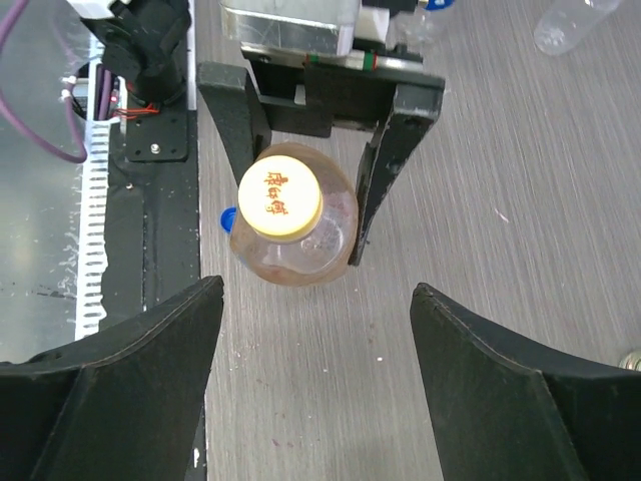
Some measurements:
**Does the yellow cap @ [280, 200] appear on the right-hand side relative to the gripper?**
nope

